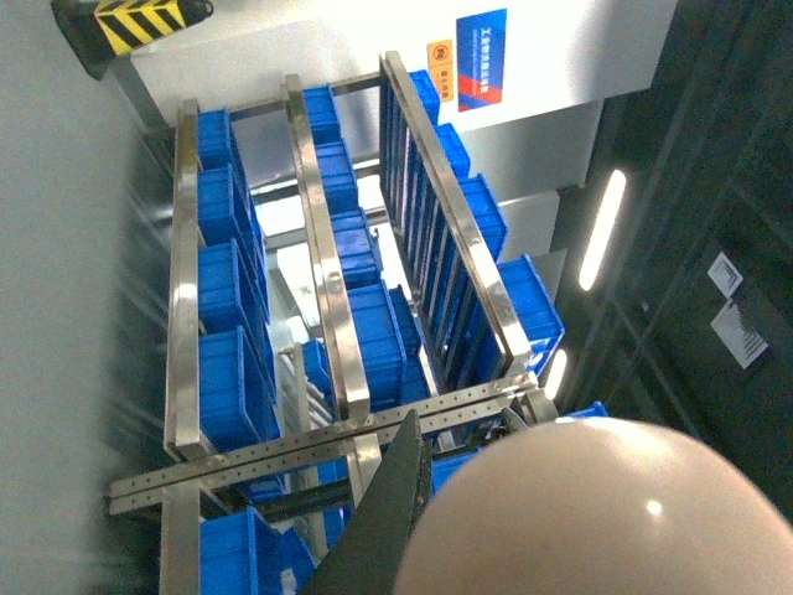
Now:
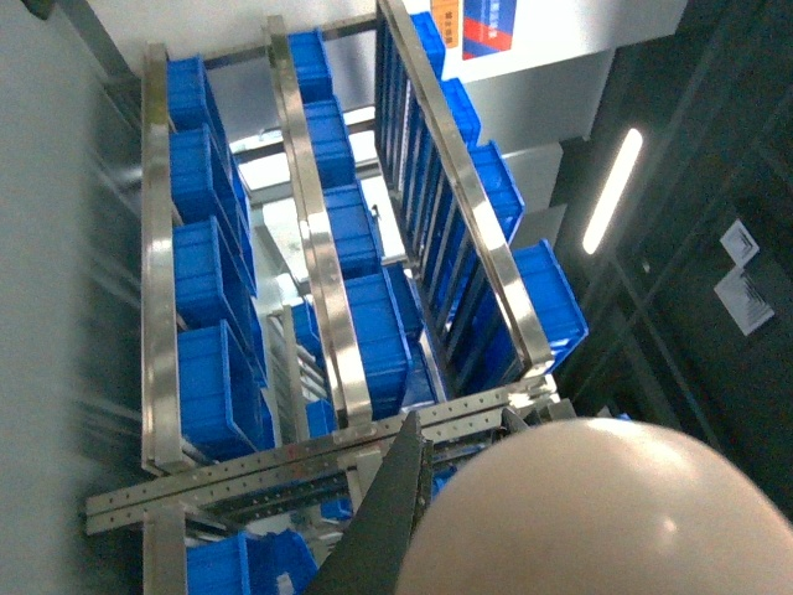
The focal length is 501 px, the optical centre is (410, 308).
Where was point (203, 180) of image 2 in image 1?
[226, 209]
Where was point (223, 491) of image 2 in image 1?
[235, 476]
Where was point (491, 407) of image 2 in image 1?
[478, 400]
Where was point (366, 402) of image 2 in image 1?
[365, 394]
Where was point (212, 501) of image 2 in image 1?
[224, 485]
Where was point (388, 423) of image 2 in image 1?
[385, 415]
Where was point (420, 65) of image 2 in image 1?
[417, 112]
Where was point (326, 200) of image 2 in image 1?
[333, 223]
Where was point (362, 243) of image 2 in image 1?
[364, 259]
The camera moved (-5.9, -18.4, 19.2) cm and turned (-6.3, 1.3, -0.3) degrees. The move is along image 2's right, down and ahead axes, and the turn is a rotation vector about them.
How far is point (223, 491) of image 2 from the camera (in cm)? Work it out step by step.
In image 1: (235, 476)
Lens distortion: small
With the camera's turn undone = (235, 476) rotated by (6.3, -1.3, 0.3) degrees = (227, 417)
Parallax in y = 417 - 491 = -74 px
Pixels from centre = 417 - 308 = 109 px
Depth = (focal length · move down - pixels from centre · move ahead) / parallax = (501 · (-18.4) - 109 · 19.2) / (-74) = (-9218.4 - 2092.8) / (-74) = -11311.2 / (-74) = 152.9 cm
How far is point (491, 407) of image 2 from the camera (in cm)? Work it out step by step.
In image 1: (478, 400)
Lens distortion: small
With the camera's turn undone = (478, 400) rotated by (6.3, -1.3, 0.3) degrees = (465, 344)
Parallax in y = 344 - 407 = -63 px
Pixels from centre = 344 - 308 = 36 px
Depth = (focal length · move down - pixels from centre · move ahead) / parallax = (501 · (-18.4) - 36 · 19.2) / (-63) = (-9218.4 - 691.2) / (-63) = -9909.6 / (-63) = 157.3 cm
